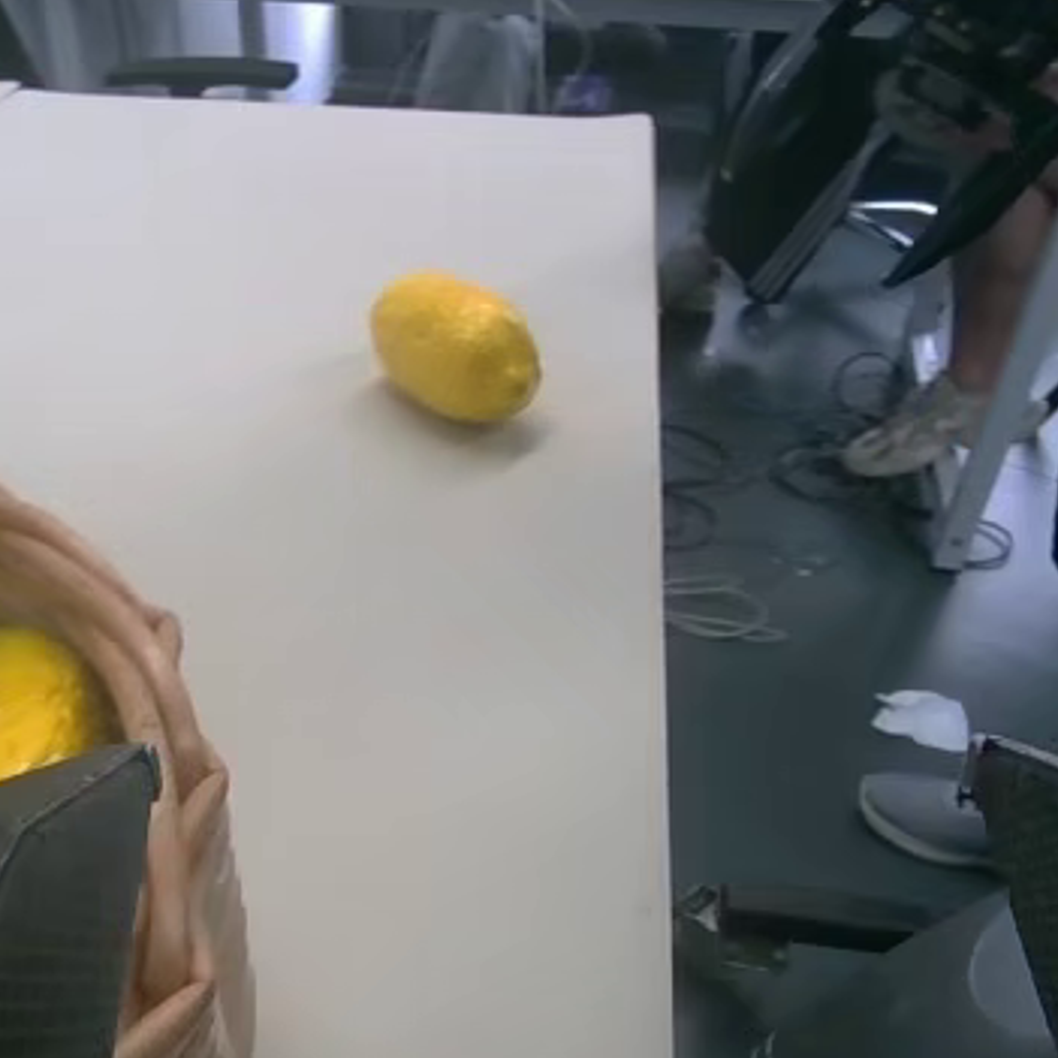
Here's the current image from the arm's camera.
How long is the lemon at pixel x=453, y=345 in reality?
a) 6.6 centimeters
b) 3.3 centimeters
a
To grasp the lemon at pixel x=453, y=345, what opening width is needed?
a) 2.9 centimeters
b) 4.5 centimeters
b
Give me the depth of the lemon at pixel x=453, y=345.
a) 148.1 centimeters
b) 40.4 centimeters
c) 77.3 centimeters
b
